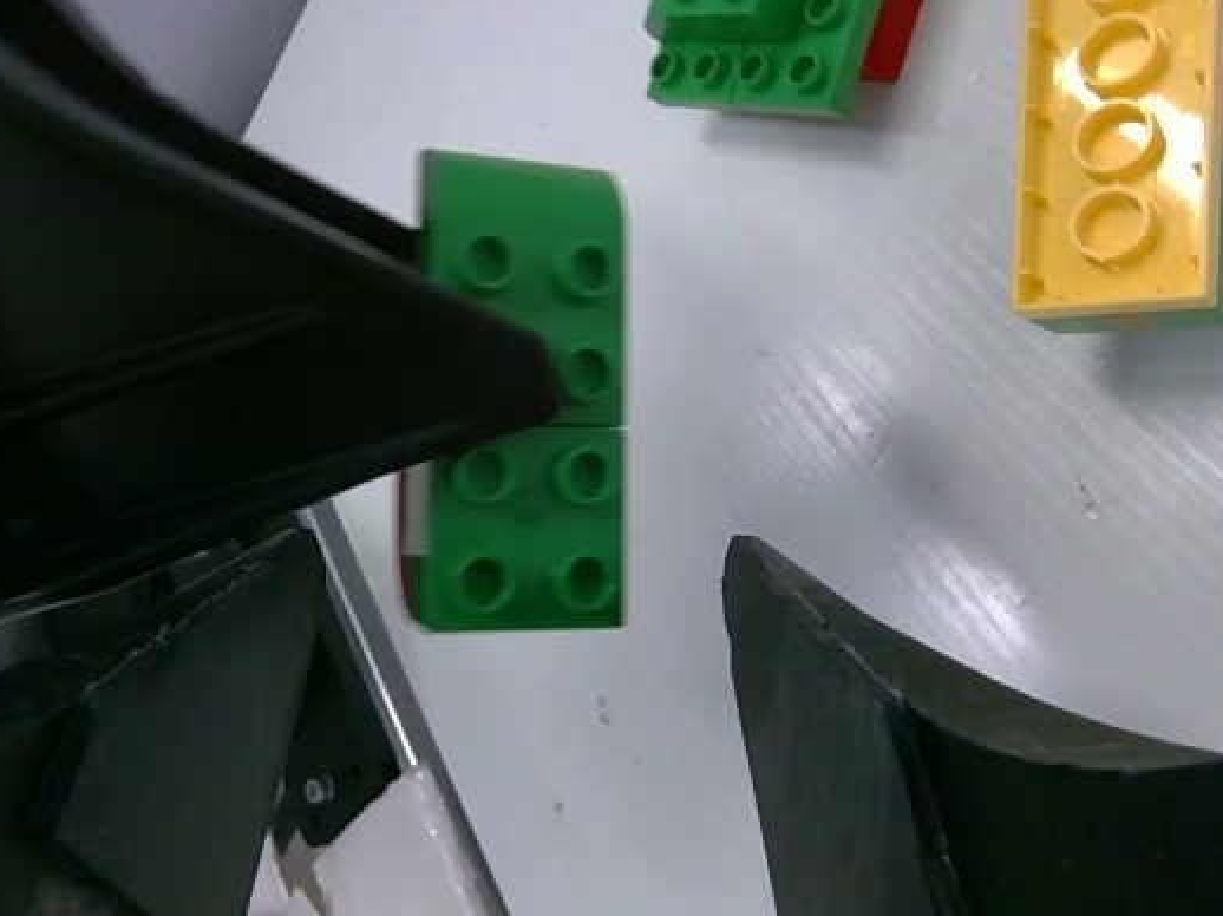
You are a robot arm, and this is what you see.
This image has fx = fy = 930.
is the green brick near (525, 508) thinner than 1.4 cm across
(Y/N)
N

The green brick near (525, 508) — depth? Roughly is fine.
14 cm

